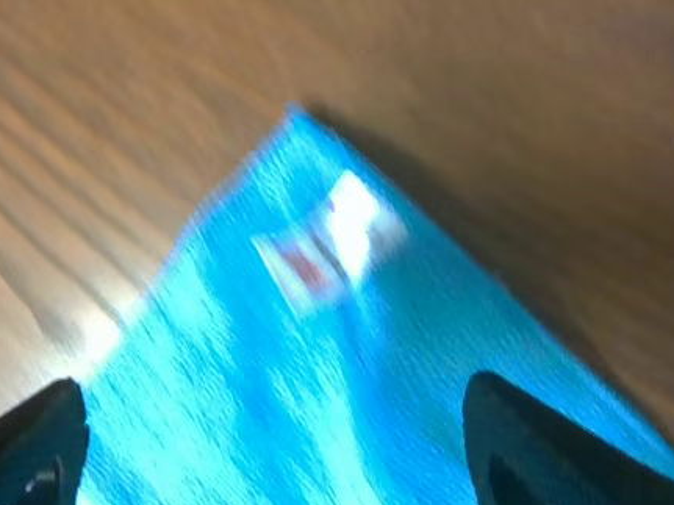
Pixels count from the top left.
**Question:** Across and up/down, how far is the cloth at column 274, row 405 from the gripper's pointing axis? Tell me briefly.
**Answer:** Shift 3 mm right and 43 mm down.

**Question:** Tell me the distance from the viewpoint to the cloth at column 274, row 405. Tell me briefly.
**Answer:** It's 156 mm away.

